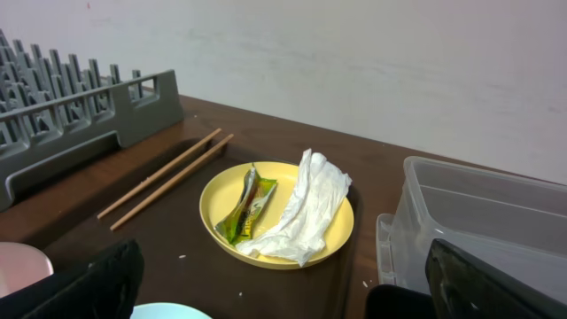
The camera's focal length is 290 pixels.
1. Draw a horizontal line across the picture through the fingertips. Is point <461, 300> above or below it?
Point <461, 300> appears below the fingertips in the picture.
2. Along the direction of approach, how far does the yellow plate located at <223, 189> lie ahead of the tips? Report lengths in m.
About 0.259 meters along the axis.
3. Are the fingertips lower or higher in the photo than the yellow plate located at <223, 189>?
The fingertips are lower in the photo.
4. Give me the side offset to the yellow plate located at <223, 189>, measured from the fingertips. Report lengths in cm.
7.8 centimeters left.
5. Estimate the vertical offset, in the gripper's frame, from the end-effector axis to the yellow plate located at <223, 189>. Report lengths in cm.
Move the gripper 12.5 centimeters down.
